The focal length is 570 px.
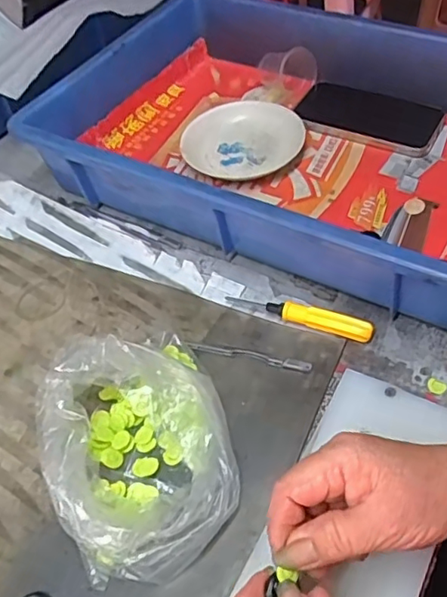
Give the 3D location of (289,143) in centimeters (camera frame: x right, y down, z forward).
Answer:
(6.5, -14.6, 54.0)

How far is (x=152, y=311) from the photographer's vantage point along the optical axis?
46.0 centimetres

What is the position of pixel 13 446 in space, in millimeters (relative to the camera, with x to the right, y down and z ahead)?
(-139, 101, 403)

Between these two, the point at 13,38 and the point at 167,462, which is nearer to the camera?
the point at 167,462

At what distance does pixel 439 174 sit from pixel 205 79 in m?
0.296

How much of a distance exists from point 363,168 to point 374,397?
0.808 feet

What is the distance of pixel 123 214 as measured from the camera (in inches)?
20.85

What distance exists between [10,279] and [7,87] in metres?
0.161

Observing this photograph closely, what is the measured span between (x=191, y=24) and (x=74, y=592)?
56.4 centimetres

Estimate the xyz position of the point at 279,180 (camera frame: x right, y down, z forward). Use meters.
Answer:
(0.055, -0.109, 0.531)

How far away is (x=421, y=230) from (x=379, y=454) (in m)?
0.260

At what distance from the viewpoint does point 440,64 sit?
54.0cm

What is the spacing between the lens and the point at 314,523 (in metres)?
0.266

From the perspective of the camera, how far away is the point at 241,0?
0.601 meters

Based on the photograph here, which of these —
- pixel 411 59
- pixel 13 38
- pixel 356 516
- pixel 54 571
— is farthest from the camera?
pixel 13 38

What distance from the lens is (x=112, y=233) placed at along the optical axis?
0.522 m

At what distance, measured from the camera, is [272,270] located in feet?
1.531

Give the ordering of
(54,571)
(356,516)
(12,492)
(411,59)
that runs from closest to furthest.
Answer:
(356,516) < (54,571) < (12,492) < (411,59)

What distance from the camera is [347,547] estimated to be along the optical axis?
25.5cm

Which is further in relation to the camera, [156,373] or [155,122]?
[155,122]

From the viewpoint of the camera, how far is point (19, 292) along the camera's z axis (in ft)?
1.615

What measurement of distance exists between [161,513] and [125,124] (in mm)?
417

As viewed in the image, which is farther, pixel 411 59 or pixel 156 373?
pixel 411 59
